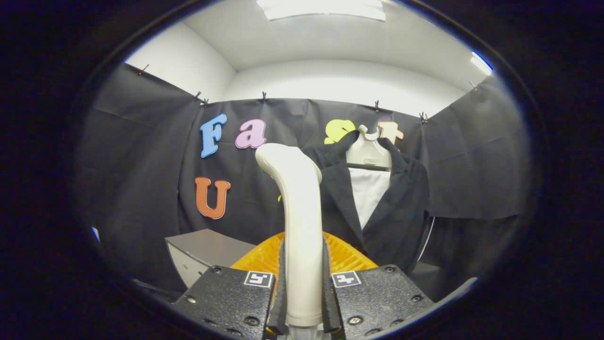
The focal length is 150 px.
the garment steamer located at 298,226 z-depth: 0.10 meters
the point at 339,178 camera depth: 0.34 meters
Euclidean the garment steamer located at 298,226–the dark jacket located at 401,208: 0.31 meters
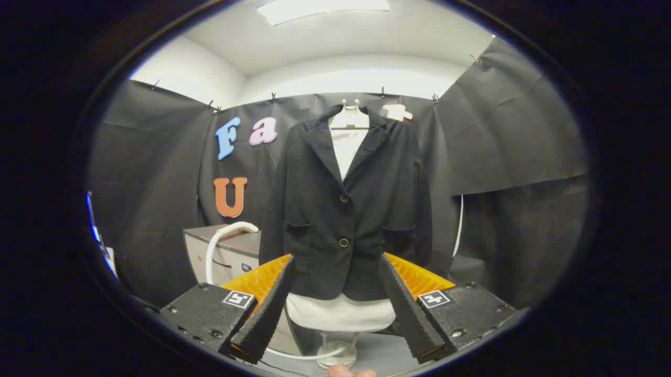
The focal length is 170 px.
the white mannequin torso located at 341,314 z-depth: 0.34 meters
the white curved hose located at 209,253 camera depth: 0.39 meters
Euclidean the white mannequin torso located at 341,314–the white curved hose located at 209,253: 0.46 meters
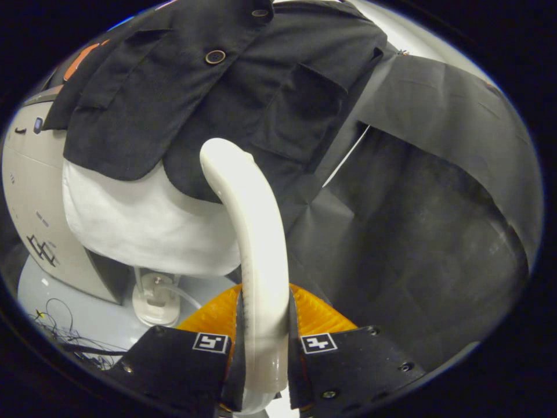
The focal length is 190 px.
the white-covered dress form located at 143,226 z-depth: 0.22 meters
the garment steamer located at 253,232 camera depth: 0.12 meters
Euclidean the garment steamer located at 253,232–the white-covered dress form located at 143,226: 0.20 meters
